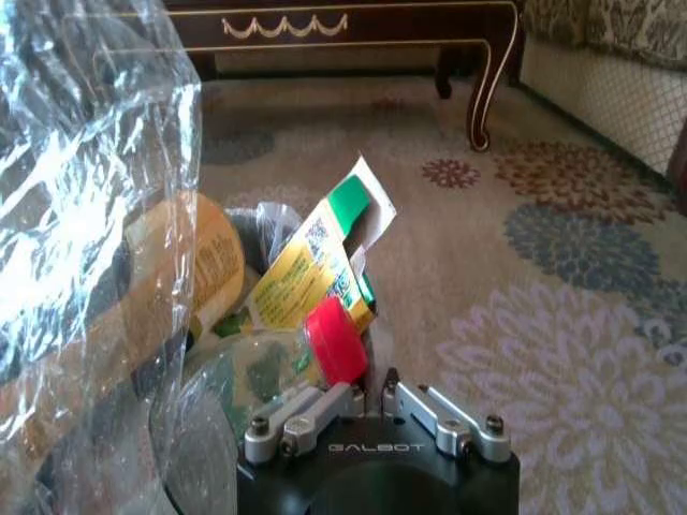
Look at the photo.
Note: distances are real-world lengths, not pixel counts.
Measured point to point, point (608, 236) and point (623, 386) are 46.7 centimetres apart.
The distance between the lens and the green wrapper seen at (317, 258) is 21.1 centimetres.
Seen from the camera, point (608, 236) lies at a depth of 97.1 centimetres.
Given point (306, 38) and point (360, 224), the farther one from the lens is point (306, 38).
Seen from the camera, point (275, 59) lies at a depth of 242.6 centimetres.
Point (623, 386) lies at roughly 63.1 centimetres from the camera.
